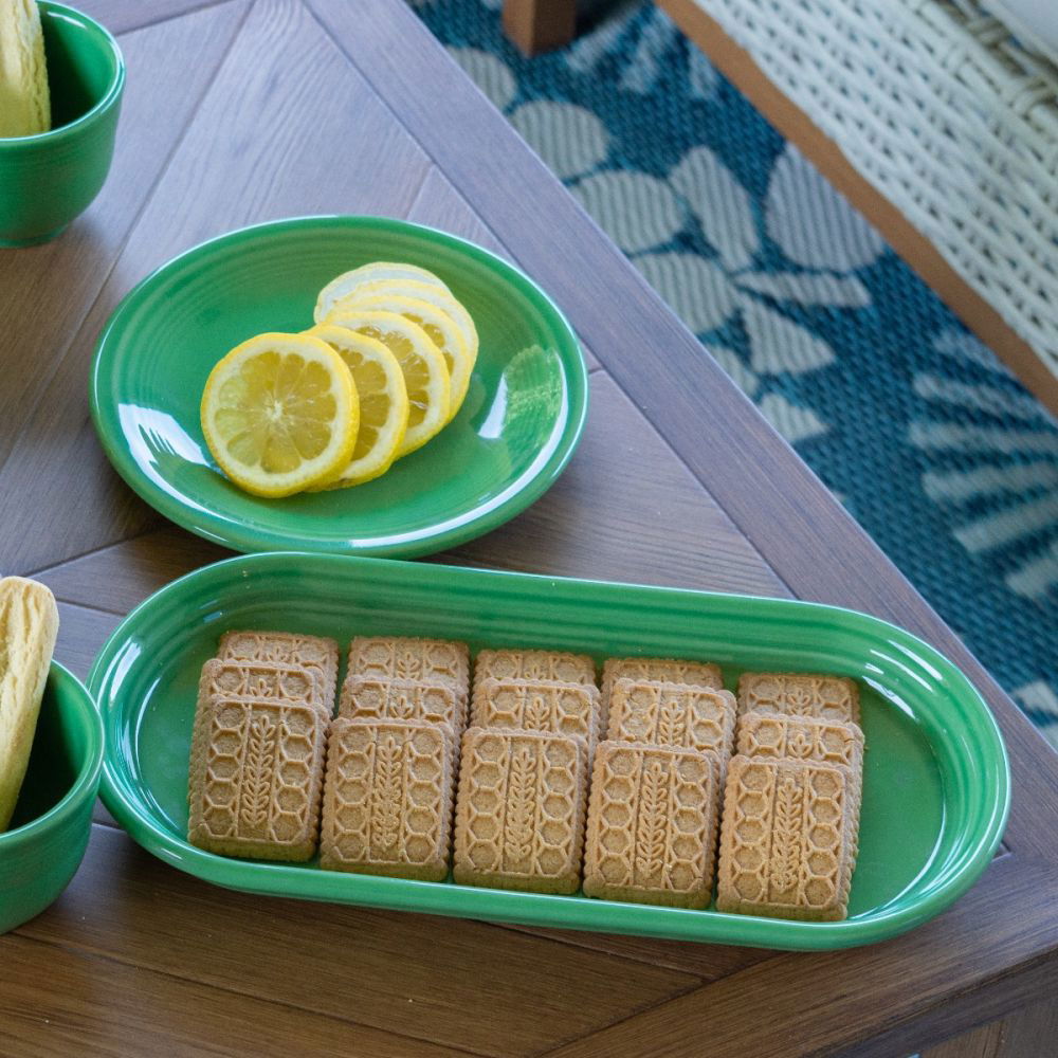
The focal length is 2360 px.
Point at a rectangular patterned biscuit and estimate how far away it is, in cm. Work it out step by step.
Pixel: (522, 809)
Edges: (520, 888), (522, 731)
Apparent span = sqrt((522 - 520)**2 + (888 - 731)**2) = 157 px
True span ~ 4.9 cm
Distance = focal length * true span / apparent span = 2360 * 4.9 / 157 = 73.7 cm
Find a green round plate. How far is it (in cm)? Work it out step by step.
Pixel: (280, 297)
Edges: (94, 369), (585, 412)
Apparent span = sqrt((585 - 94)**2 + (412 - 369)**2) = 493 px
True span ~ 18.2 cm
Distance = focal length * true span / apparent span = 2360 * 18.2 / 493 = 87.1 cm
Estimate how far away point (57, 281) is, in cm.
91.5
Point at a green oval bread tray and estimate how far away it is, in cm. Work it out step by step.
Pixel: (603, 622)
Edges: (95, 667), (1009, 781)
Apparent span = sqrt((1009 - 95)**2 + (781 - 667)**2) = 921 px
True span ~ 30.5 cm
Distance = focal length * true span / apparent span = 2360 * 30.5 / 921 = 78.2 cm
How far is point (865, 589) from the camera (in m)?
0.838
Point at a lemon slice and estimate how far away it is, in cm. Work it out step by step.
Pixel: (281, 414)
Edges: (265, 494), (296, 335)
Apparent span = sqrt((296 - 265)**2 + (494 - 335)**2) = 162 px
True span ~ 5.8 cm
Distance = focal length * true span / apparent span = 2360 * 5.8 / 162 = 84.5 cm
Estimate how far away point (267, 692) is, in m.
0.763
